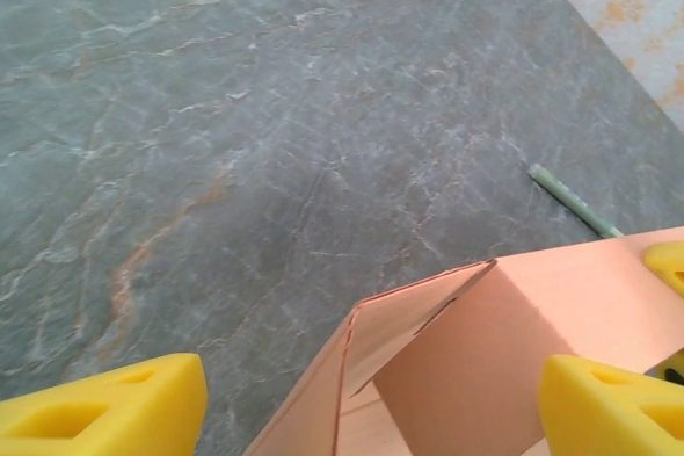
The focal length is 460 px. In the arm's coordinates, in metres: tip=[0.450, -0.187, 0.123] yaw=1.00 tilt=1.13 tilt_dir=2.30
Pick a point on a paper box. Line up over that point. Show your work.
Paper box: at (464, 380)
Going straight down, the gripper lands at: (231, 440)
Error right in the image ≈ 0.031 m
Error up in the image ≈ 0.004 m
Image right, in the arm's axes = (cos(yaw), sin(yaw)) = (cos(1.00), sin(1.00)) = (0.540, 0.841)
Image up, in the arm's axes = (-sin(yaw), cos(yaw)) = (-0.841, 0.540)
Move = error right × image right + error up × image up = 0.031 × (0.540, 0.841) + 0.004 × (-0.841, 0.540) = (0.013, 0.028) m
Target = tip + move = (0.450, -0.187) + (0.013, 0.028) = (0.463, -0.159) m
Distance to move = √(0.013² + 0.028²) = 0.031 m
Lined up to begin with (within 0.02 m)? 0.031 ≥ 0.02, so no
